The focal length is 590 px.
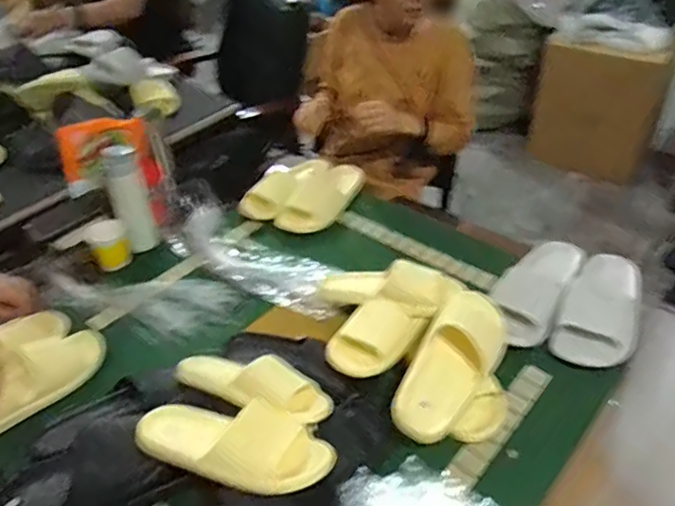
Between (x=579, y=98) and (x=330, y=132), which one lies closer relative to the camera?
(x=330, y=132)

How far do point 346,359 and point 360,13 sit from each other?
840 mm

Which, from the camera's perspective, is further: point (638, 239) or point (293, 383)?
point (638, 239)

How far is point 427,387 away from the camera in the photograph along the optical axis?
2.695ft

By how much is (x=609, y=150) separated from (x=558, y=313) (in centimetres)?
158.2

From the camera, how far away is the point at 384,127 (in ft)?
4.221

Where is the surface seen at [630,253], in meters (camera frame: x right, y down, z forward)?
(1.090, 0.002, 2.231)

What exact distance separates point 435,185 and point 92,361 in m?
0.904

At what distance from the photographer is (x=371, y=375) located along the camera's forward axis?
873mm

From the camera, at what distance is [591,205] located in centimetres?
226.8

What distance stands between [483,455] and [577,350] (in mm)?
233

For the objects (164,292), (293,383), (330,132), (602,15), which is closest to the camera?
(293,383)

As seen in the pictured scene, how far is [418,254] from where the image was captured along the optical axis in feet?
3.772

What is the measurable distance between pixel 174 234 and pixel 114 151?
196mm

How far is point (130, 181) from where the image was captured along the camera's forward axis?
114.1 centimetres

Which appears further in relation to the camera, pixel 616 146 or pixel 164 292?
pixel 616 146

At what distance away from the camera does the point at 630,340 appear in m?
0.900

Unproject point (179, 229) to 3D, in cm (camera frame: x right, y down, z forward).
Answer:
(-31.6, -4.8, 118.5)

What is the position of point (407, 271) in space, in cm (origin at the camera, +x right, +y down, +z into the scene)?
(11.1, 2.9, 94.3)

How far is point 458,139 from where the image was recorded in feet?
4.655

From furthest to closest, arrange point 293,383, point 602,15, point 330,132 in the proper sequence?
point 602,15 > point 330,132 > point 293,383

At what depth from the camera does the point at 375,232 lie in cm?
121.3

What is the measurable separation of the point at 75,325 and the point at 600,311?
0.856 metres
